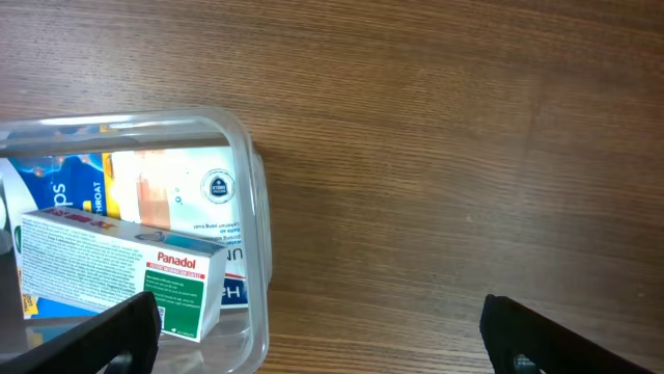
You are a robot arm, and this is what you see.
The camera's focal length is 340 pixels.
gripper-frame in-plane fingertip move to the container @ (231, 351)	5.1 cm to the left / 8.2 cm down
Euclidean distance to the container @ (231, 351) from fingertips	11.0 cm
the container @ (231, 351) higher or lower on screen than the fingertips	lower
